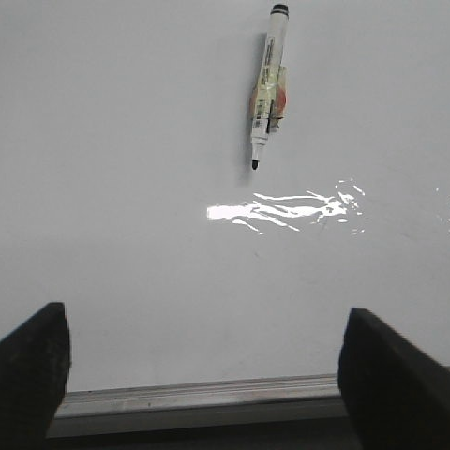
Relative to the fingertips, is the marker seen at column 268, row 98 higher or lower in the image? In the image, the marker seen at column 268, row 98 appears higher than the fingertips.
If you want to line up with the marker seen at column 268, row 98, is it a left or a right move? It's right for the marker seen at column 268, row 98.
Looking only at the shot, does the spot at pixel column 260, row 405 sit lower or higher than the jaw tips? In the shot, the spot at pixel column 260, row 405 appears lower than the jaw tips.
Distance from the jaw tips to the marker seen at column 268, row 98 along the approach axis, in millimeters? It's 285 mm.
